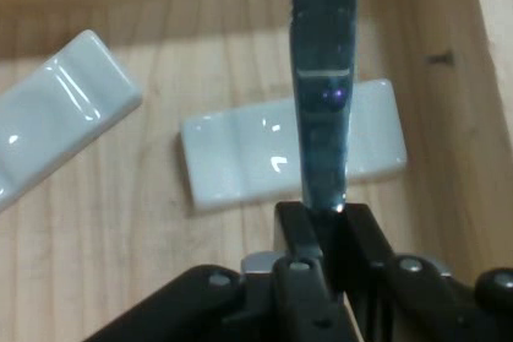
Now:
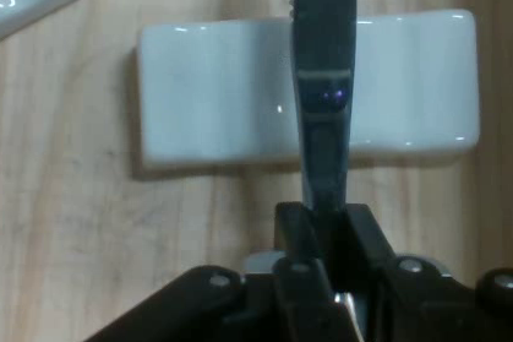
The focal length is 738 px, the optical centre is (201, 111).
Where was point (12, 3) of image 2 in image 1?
[98, 116]
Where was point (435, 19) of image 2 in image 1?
[367, 86]
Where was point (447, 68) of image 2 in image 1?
[380, 116]
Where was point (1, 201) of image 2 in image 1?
[108, 244]
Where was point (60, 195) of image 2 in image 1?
[145, 235]
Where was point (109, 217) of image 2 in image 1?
[178, 245]
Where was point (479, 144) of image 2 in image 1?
[414, 162]
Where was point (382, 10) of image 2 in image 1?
hidden
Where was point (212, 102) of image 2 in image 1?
[233, 160]
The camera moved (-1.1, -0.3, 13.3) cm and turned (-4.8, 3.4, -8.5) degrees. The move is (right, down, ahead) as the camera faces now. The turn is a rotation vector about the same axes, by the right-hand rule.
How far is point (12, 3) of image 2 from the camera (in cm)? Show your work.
Match in image 1: (98, 116)
Lens distortion: small
Corrected for the turn = (98, 116) rotated by (4.8, -3.4, 8.5) degrees = (58, 35)
Shift in x = 58 − 12 = 46 px
Pixels from centre = 58 − 201 = -143 px
Depth = (focal length × move right − pixels from centre × move ahead) ÷ shift = (738 × (-1.1) − (-143) × 13.3) ÷ 46 = (-811.8 − (-1901.9)) ÷ 46 = 1090.1 ÷ 46 = 23.7 cm
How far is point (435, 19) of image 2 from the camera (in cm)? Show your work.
Match in image 1: (367, 86)
Lens distortion: small
Corrected for the turn = (367, 86) rotated by (4.8, -3.4, 8.5) degrees = (329, 46)
Shift in x = 329 − 435 = -106 px
Pixels from centre = 329 − 201 = 128 px
Depth = (focal length × move right − pixels from centre × move ahead) ÷ shift = (738 × (-1.1) − 128 × 13.3) ÷ (-106) = (-811.8 − 1702.4) ÷ (-106) = -2514.2 ÷ (-106) = 23.7 cm
